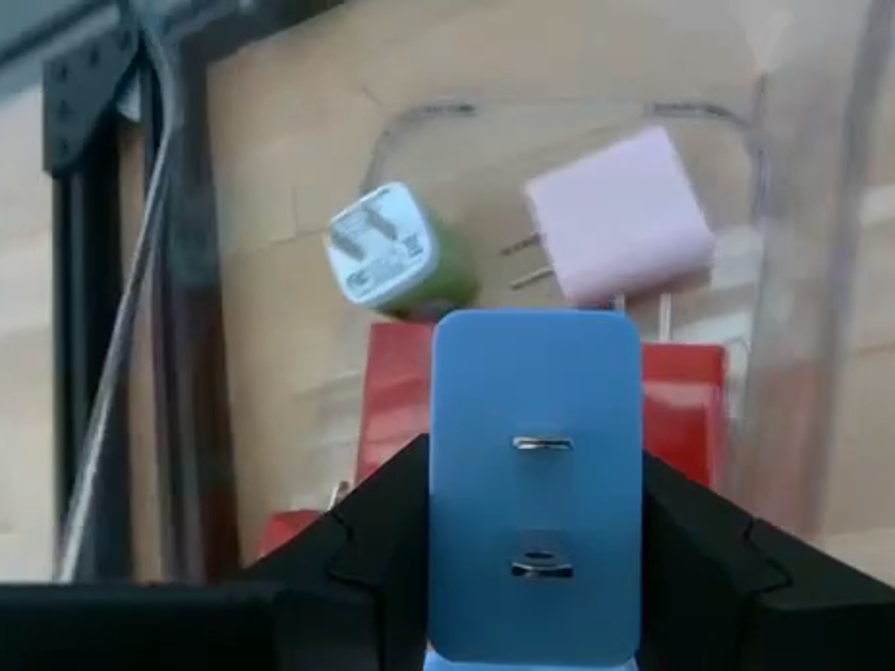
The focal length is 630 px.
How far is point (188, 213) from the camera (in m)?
0.26
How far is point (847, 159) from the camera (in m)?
0.19
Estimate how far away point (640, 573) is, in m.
0.08
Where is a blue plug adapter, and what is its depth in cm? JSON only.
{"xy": [536, 486], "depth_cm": 8.1}
